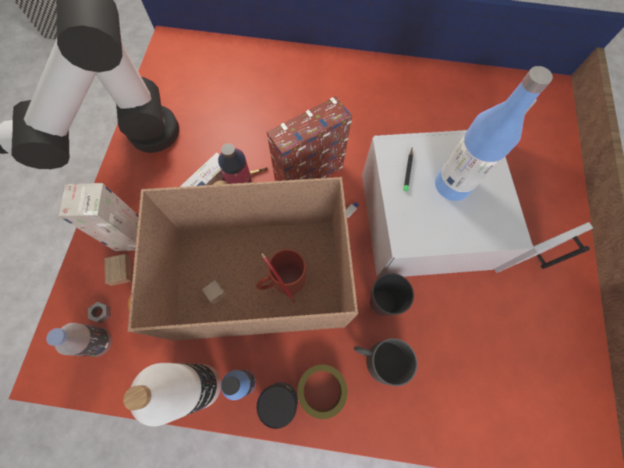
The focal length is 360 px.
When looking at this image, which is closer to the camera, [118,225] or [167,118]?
[118,225]

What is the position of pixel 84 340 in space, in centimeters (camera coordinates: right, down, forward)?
(-43.9, 20.5, 69.8)

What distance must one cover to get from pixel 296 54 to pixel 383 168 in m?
0.55

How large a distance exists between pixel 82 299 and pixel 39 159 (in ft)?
1.06

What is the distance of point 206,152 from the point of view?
3.166 ft

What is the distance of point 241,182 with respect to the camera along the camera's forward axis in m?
0.89

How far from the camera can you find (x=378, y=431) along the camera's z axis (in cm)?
74.2

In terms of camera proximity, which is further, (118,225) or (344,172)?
(344,172)

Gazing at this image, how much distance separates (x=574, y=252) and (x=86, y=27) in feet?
3.35

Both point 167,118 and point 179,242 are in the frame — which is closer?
point 179,242

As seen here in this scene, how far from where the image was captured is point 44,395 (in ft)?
2.48

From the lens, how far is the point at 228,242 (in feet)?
2.87

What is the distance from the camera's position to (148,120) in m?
0.86

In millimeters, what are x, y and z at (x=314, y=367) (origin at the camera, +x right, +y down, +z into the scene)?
(6, 273, 738)

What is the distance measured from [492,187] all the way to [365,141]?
0.36 metres

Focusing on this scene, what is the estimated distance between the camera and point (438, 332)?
0.81 meters

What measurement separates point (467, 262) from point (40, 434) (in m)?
1.58

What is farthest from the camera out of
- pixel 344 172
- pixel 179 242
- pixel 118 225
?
pixel 344 172

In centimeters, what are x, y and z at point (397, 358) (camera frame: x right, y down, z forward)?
(18.6, 27.1, 78.8)

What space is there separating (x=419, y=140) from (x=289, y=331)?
0.51 m

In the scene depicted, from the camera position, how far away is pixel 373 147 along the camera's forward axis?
0.79 m

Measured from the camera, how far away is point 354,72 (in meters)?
1.07

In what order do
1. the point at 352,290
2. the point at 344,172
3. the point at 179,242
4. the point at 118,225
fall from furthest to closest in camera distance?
the point at 344,172
the point at 179,242
the point at 118,225
the point at 352,290
